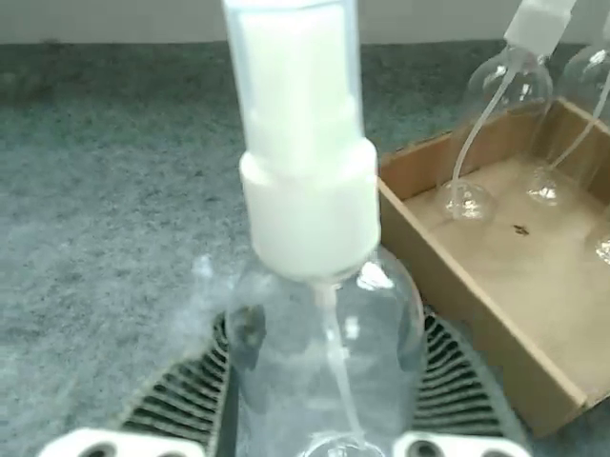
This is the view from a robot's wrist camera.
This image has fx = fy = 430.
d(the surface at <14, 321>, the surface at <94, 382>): 0.064 m
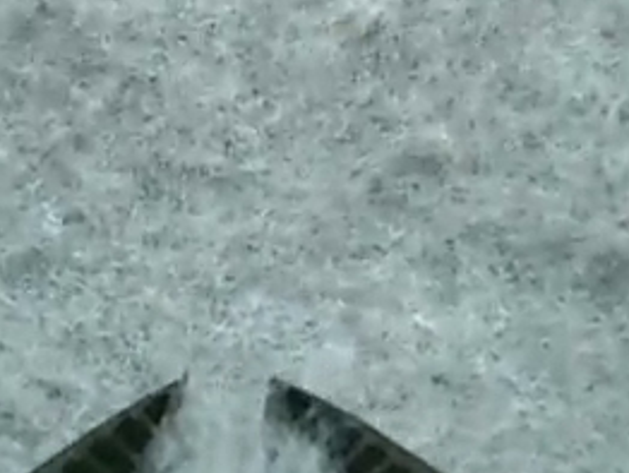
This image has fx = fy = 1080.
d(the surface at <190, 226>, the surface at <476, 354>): 0.040 m
